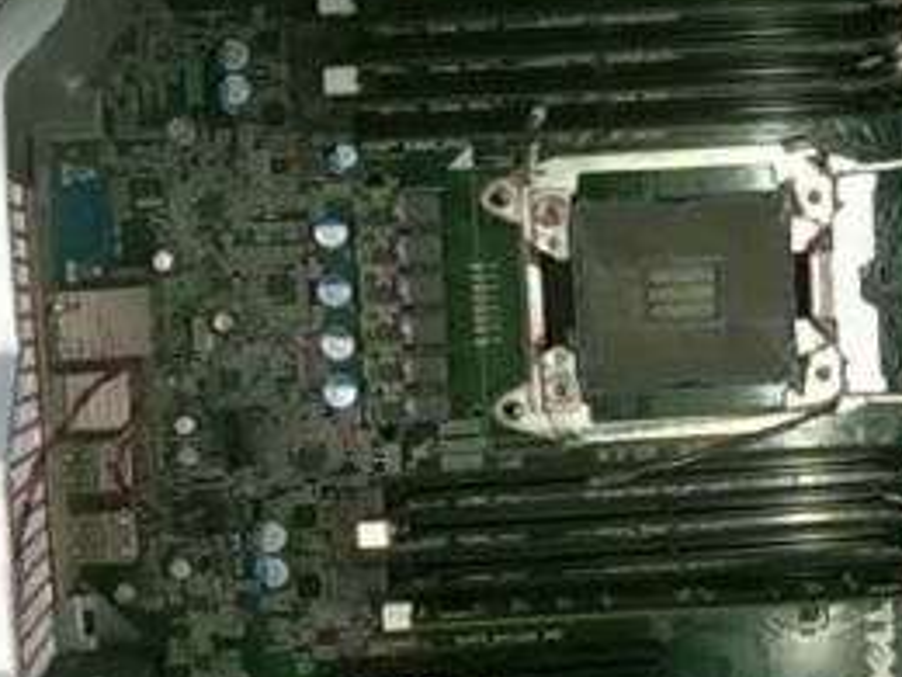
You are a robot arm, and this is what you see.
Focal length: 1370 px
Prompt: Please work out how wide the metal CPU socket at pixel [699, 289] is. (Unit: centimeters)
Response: 5.7cm.

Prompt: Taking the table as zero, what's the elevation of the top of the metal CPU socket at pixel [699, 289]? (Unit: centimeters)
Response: 1.6cm.

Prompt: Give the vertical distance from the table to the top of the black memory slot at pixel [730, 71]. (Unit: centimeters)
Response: 2.4cm.

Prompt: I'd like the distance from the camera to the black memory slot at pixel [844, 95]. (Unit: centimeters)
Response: 35.8cm.

